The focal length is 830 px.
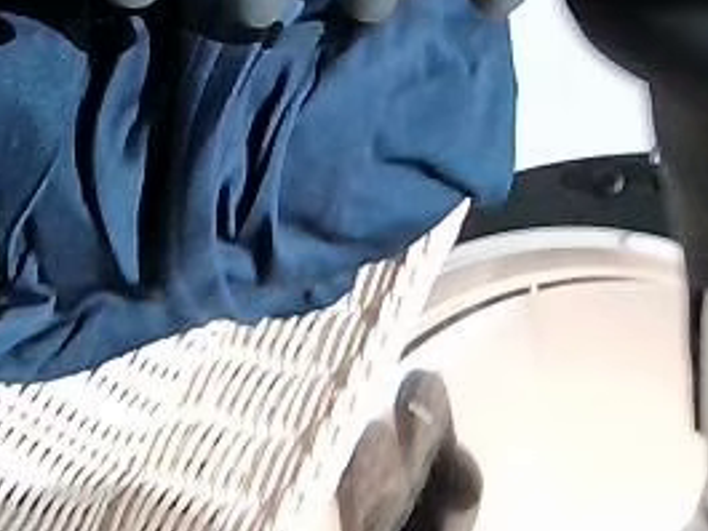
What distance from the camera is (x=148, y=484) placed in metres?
0.29

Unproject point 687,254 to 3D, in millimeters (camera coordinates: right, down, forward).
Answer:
(32, -1, 85)

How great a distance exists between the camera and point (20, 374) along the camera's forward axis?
0.23 metres

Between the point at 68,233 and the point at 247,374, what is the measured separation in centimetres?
10.9

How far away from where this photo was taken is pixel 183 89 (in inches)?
7.89

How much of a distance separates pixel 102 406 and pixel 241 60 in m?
0.16

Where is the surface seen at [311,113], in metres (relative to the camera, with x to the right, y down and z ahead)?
(-0.011, -0.038, 0.209)

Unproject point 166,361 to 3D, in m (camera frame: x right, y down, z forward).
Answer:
(-0.072, 0.037, 0.314)

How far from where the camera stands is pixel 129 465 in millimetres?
299

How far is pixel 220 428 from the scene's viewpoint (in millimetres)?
296

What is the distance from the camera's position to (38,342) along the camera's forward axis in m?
0.23

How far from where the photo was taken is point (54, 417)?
0.29m

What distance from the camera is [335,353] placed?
0.30m

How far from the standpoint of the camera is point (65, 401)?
28.9 cm
